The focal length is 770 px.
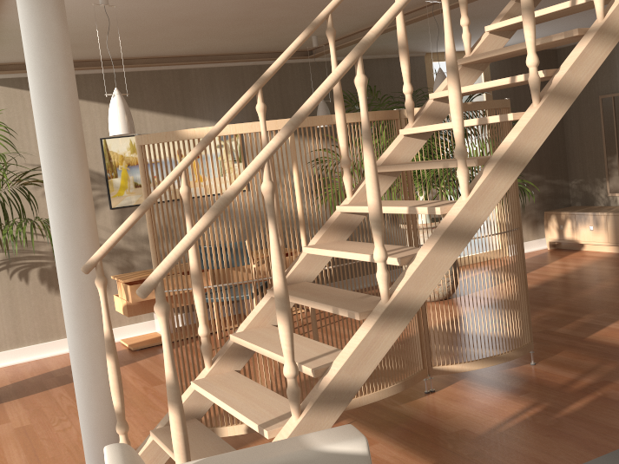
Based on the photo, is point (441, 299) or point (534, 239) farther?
point (534, 239)

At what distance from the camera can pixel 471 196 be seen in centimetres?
301

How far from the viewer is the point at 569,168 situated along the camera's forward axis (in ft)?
30.5

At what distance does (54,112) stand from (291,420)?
1.75 m

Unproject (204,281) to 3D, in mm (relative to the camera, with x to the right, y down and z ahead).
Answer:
(-878, 414, 6498)

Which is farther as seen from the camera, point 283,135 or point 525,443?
point 525,443

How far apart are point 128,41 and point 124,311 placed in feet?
7.27

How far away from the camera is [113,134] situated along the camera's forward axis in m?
4.24

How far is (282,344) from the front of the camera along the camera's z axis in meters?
2.69

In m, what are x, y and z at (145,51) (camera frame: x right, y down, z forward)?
(-1.39, -1.53, 6.56)

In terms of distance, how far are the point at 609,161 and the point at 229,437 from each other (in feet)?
20.6

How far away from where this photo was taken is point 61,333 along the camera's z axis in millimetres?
6744

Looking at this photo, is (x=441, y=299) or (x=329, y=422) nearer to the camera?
(x=329, y=422)

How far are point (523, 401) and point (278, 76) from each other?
4462 mm

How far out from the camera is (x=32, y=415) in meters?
5.02

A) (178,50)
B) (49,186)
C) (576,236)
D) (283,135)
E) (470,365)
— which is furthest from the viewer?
(576,236)

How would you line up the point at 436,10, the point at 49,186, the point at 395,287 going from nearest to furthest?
the point at 395,287, the point at 49,186, the point at 436,10

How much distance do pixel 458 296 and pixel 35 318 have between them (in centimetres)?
373

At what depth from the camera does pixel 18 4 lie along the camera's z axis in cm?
343

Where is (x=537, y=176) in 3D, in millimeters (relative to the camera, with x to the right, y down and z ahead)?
(2737, -666, 9122)

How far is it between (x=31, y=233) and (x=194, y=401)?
2.30m

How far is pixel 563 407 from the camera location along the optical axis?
3961 mm

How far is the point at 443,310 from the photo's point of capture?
6562 mm
